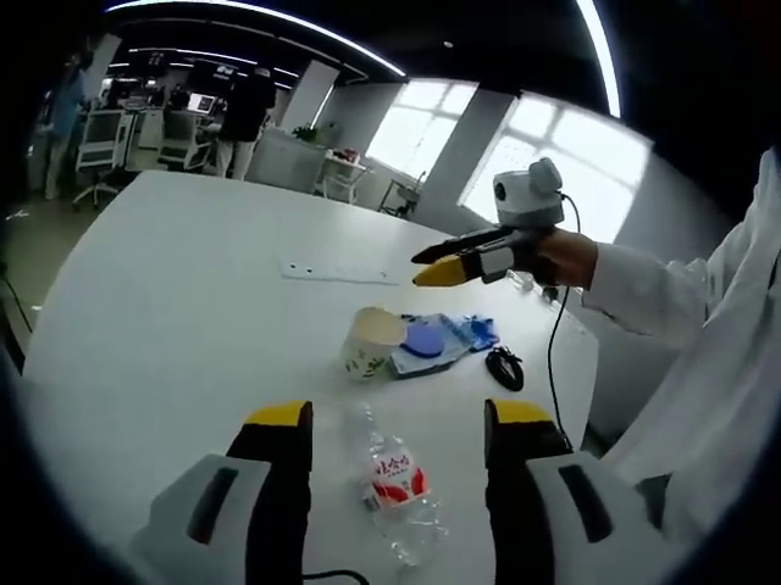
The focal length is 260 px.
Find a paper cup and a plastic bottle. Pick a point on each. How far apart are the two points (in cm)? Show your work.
Paper cup: pixel (378, 332), depth: about 30.6 cm
Plastic bottle: pixel (399, 502), depth: about 15.0 cm
Gap across the image: about 11.9 cm
Depth gap = 30.6 - 15.0 = 15.6 cm
Total distance = sqrt(gap across the image^2 + depth gap^2) = sqrt(11.9^2 + 15.6^2) = 19.6 cm
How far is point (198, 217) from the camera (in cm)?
43.1
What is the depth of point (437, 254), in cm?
31.8
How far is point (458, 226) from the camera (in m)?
2.94
